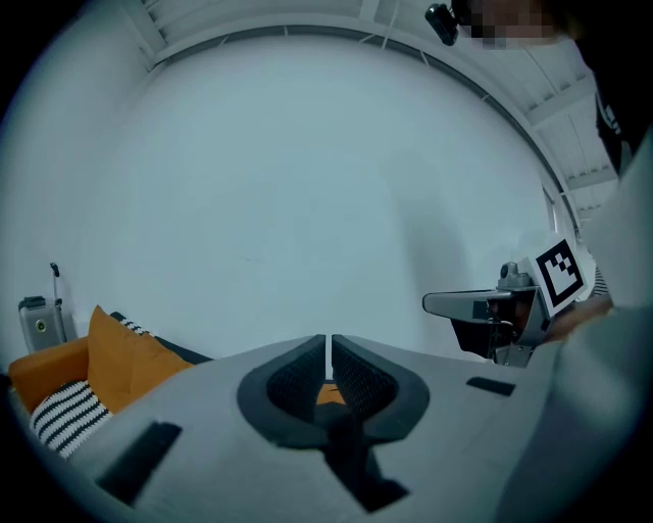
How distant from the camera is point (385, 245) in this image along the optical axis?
1.563ft

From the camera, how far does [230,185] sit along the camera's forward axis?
44.1cm

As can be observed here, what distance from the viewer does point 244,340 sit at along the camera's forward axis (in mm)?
429

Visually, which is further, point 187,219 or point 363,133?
point 363,133

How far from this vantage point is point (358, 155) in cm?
48.3

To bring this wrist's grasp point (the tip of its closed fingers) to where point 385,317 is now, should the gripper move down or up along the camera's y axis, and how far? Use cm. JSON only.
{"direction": "down", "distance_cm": 13.4}

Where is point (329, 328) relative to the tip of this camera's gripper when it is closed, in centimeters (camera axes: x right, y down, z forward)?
(0.2, 15.9, 34.3)

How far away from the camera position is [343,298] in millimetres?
459

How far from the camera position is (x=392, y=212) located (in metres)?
0.48

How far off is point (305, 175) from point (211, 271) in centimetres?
43.5

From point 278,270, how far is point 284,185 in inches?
10.66

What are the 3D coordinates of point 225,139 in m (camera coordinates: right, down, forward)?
(-0.385, -0.468, 0.442)

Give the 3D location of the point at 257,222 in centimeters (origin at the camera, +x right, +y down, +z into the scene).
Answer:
(-21.0, -11.7, 44.6)

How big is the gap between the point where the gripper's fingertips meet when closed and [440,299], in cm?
13.0

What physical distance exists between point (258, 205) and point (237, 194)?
0.09 metres

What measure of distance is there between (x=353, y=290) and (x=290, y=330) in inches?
9.09

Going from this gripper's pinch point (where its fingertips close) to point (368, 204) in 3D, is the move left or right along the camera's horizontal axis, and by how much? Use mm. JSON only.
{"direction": "right", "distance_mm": 133}

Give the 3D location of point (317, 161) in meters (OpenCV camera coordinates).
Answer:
(-0.027, -0.333, 0.470)

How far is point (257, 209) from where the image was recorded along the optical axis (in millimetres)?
447

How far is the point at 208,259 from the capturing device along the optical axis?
42.7 cm

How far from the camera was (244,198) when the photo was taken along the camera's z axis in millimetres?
444

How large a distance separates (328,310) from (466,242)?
627mm

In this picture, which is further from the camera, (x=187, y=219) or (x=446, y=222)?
(x=446, y=222)

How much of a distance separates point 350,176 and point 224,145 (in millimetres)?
491
